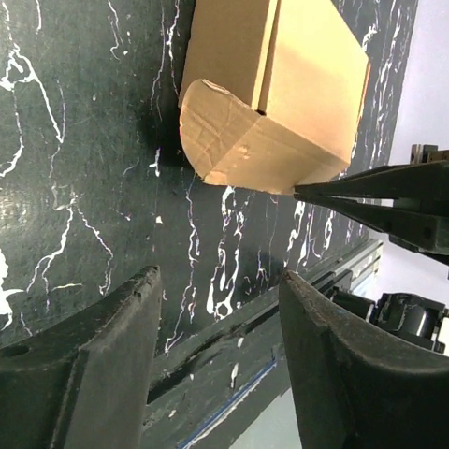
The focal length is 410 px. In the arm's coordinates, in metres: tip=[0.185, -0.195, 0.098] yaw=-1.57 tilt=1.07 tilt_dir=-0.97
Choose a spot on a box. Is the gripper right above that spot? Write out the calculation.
Box: at (277, 65)
Spot straight below the gripper: (69, 230)
Error right in the picture ≈ 0.098 m
Error up in the picture ≈ 0.075 m
Picture right, in the arm's axes = (cos(yaw), sin(yaw)) = (cos(-1.57), sin(-1.57)) = (0.001, -1.000)
Picture up, in the arm's axes = (-sin(yaw), cos(yaw)) = (1.000, 0.001)
Move = error right × picture right + error up × picture up = 0.098 × (0.001, -1.000) + 0.075 × (1.000, 0.001) = (0.075, -0.098) m
Target = tip + move = (0.185, -0.195) + (0.075, -0.098) = (0.260, -0.293) m
Length of the move = √(0.075² + (-0.098)²) = 0.123 m
Lined up (within 0.02 m)? 0.123 ≥ 0.02, so no
